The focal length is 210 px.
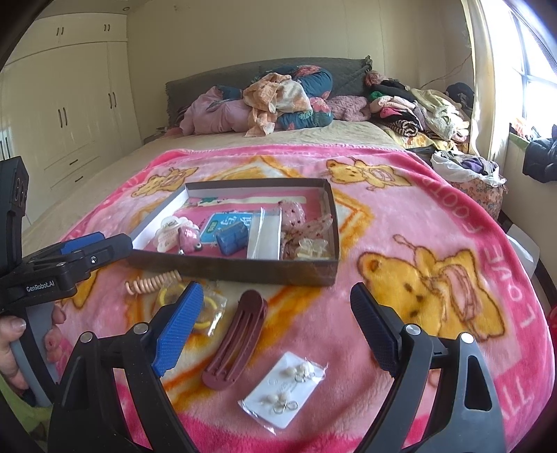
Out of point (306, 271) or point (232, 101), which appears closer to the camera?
point (306, 271)

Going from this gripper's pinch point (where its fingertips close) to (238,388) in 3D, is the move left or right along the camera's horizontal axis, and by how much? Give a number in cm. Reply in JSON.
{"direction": "left", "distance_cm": 3.4}

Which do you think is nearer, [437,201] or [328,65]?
[437,201]

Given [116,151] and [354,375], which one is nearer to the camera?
[354,375]

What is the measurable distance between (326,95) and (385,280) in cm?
140.3

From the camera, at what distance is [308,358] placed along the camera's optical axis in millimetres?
162

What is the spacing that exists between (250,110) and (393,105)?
101.7cm

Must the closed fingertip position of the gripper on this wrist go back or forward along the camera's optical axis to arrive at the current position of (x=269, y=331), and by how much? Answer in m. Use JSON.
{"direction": "forward", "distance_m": 0.061}

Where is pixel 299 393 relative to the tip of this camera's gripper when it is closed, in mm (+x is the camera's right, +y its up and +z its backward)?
(18, -93, -2)

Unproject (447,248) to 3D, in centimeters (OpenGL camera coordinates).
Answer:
(25.9, -3.0, -24.6)

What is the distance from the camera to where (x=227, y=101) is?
1194 millimetres

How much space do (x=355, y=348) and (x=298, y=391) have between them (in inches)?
2.51

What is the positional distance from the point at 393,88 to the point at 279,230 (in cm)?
178.5

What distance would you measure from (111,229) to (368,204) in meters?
0.539

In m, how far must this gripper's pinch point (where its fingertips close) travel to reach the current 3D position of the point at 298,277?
0.101

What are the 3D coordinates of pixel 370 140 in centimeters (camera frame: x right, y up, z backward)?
(42.8, 39.9, -84.6)

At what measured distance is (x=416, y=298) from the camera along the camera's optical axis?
7.54 inches

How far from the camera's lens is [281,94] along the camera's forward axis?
104.5 centimetres

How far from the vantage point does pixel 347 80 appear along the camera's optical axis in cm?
153.5

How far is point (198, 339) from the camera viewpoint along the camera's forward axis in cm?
18.5

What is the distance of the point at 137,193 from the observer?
53.2 centimetres

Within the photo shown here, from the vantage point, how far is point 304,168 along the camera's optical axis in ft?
1.795

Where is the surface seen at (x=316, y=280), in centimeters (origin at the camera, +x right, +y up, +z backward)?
(4.4, -5.6, -22.5)

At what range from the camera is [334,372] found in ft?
0.482

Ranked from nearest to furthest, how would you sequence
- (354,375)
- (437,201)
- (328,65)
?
(354,375) → (437,201) → (328,65)

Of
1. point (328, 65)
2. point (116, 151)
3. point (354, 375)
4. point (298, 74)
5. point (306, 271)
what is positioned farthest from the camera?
point (116, 151)

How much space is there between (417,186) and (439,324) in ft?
1.187
